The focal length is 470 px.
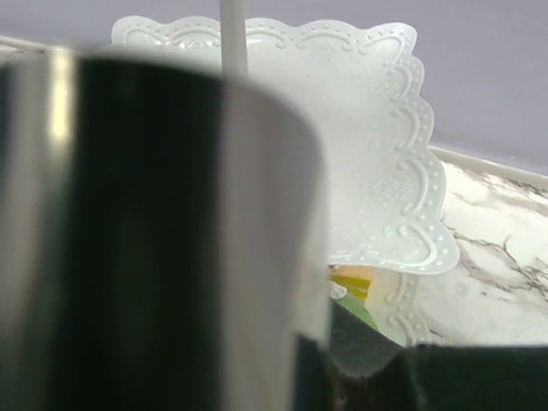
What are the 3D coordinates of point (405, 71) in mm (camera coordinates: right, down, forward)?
(75, -76, 268)

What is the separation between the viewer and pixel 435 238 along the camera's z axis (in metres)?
0.18

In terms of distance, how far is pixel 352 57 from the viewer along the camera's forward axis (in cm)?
29.0

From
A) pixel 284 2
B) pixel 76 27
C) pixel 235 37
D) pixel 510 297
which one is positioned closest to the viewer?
pixel 235 37

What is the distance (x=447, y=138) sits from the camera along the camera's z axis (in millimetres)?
463

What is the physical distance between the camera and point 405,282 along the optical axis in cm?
34.5

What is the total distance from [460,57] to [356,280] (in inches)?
9.21

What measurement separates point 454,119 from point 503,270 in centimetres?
15.9

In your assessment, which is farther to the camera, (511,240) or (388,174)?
(511,240)

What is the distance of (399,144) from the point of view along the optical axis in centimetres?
23.0

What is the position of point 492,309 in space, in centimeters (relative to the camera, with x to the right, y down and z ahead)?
(15.6, 7.4, 33.4)

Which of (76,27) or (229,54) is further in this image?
(76,27)

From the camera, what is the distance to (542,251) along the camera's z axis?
1.229ft

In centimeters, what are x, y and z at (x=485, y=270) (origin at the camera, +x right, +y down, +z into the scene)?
(16.2, 4.9, 35.8)

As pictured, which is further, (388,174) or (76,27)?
(76,27)

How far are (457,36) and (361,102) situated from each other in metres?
0.20

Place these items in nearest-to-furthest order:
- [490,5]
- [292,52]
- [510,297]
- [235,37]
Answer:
[235,37]
[292,52]
[510,297]
[490,5]

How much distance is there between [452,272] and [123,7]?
1.392ft

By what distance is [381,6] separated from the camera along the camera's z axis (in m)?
0.41

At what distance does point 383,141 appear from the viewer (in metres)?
0.24

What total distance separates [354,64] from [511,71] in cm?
19.7

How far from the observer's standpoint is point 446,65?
419 mm

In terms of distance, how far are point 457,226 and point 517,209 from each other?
0.06 metres
